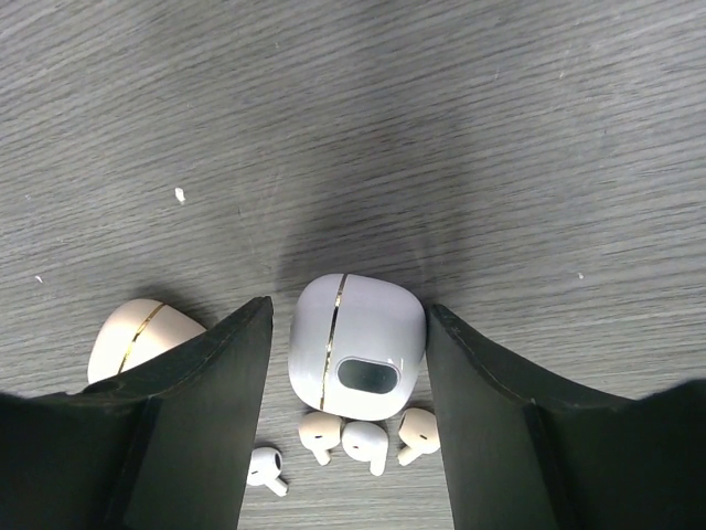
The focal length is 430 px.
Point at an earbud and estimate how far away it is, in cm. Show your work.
Pixel: (364, 438)
Edges: (345, 426), (385, 457)
Span in pixels = √((385 - 345)² + (457 - 426)²) = 51 px
Physical span ≈ 2.2 cm
Depth = focal length · physical span / span in pixels = 430 · 2.2 / 51 = 18.5 cm
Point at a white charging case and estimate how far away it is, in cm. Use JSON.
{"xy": [359, 328], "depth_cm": 13.3}
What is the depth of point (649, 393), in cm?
15.4
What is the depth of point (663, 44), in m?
0.105
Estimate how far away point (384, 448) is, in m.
0.175
